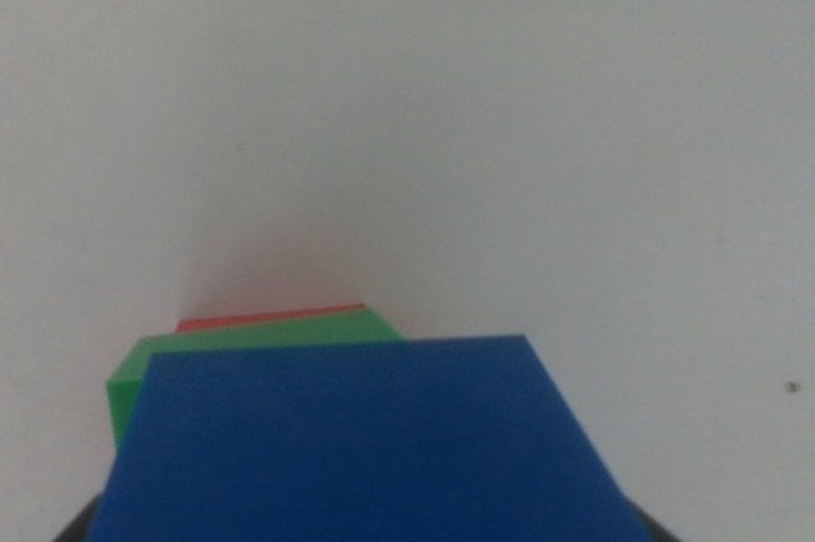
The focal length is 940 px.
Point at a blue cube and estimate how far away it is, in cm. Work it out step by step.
Position in the image: (365, 511)
Opposite edges: (96, 516), (636, 516)
Apparent span = 636 - 96 = 540 px
Real span ≈ 5.8 cm
Depth = focal length * real span / apparent span = 940 * 5.8 / 540 = 10.1 cm
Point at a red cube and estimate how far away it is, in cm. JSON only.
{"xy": [201, 324], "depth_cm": 24.5}
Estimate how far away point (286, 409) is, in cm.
12.2
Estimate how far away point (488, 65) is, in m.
0.24
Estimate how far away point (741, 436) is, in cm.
26.6
